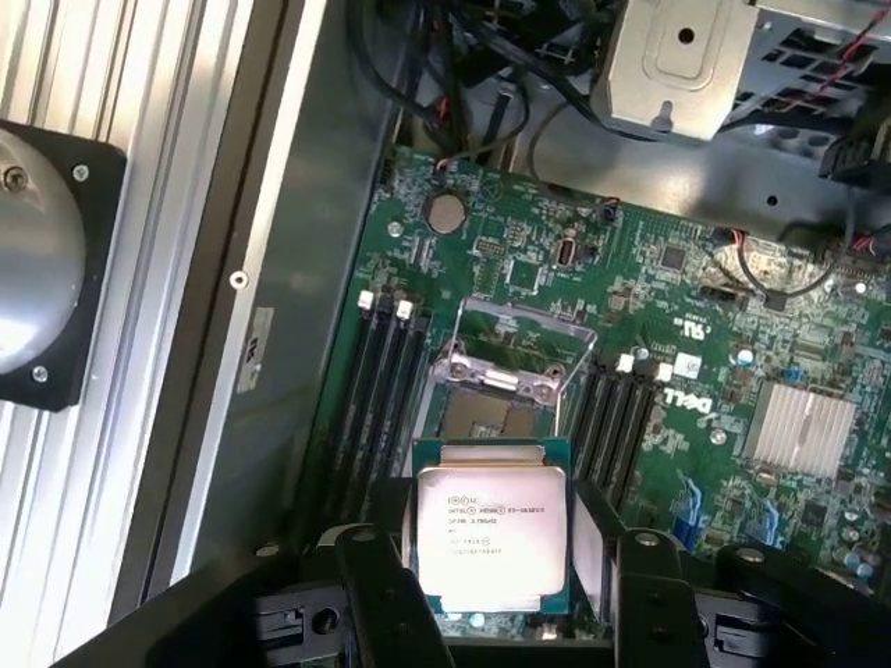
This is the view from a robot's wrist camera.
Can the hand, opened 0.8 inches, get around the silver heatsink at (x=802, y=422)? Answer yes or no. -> no
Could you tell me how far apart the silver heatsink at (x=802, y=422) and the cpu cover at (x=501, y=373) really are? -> 6.1 inches
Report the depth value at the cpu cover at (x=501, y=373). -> 11.2 inches
